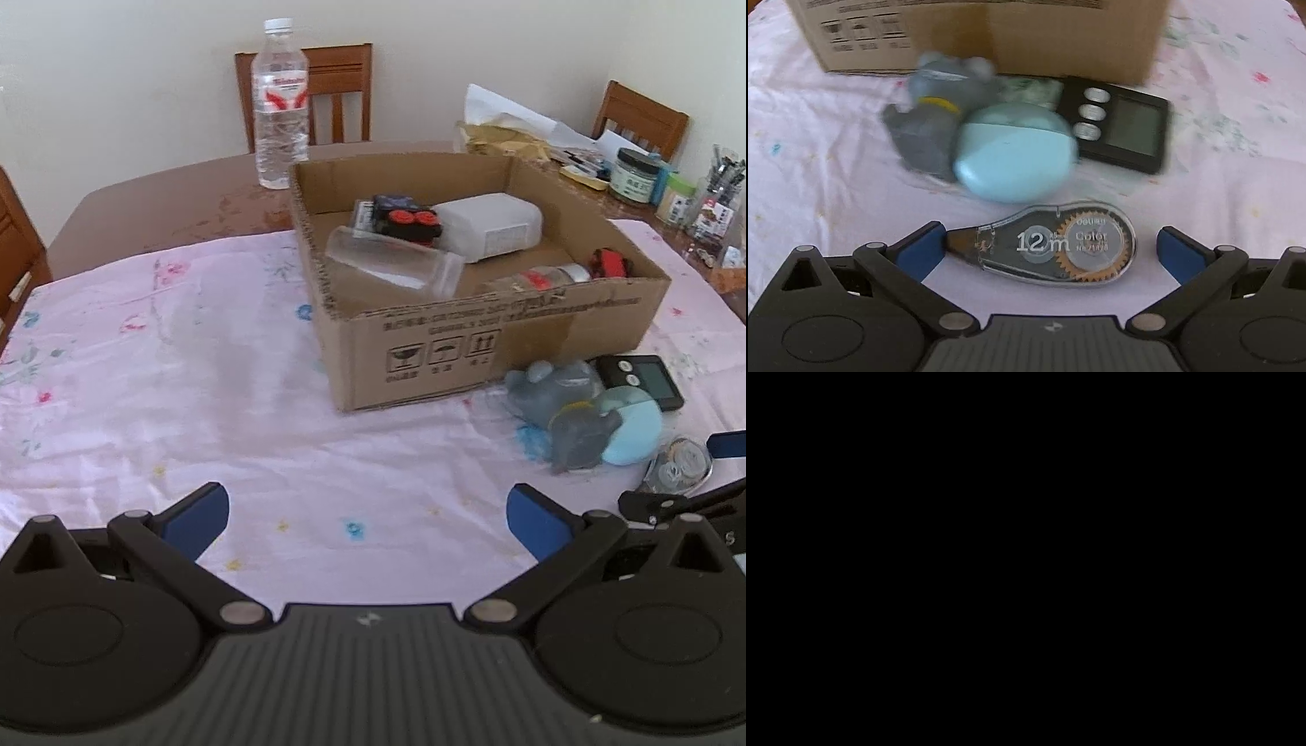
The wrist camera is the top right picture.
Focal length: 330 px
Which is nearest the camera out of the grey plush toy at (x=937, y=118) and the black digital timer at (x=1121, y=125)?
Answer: the grey plush toy
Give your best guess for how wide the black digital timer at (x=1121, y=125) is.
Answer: approx. 6.5 centimetres
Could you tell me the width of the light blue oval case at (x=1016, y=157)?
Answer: approx. 5.8 centimetres
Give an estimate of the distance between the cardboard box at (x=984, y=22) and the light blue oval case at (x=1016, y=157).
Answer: approx. 8.1 centimetres
